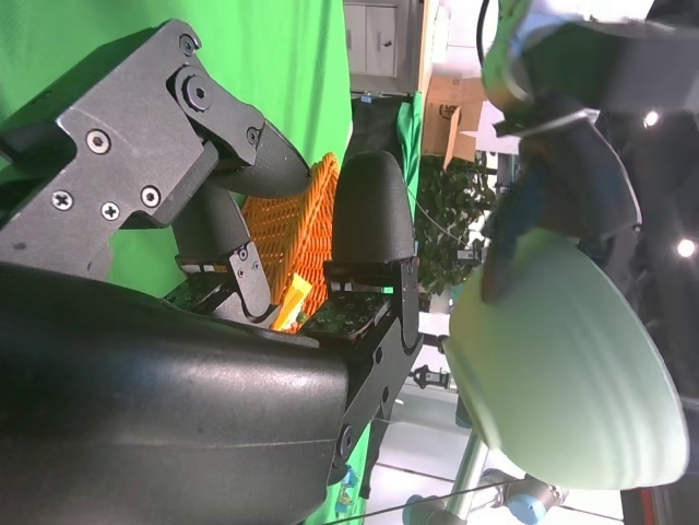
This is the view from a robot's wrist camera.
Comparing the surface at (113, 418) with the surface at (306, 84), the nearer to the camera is the surface at (113, 418).
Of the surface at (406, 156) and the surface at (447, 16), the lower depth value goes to the surface at (406, 156).
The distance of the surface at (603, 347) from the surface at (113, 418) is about 25 centimetres.
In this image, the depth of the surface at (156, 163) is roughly 10 centimetres.
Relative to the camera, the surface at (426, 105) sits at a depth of 241 centimetres.
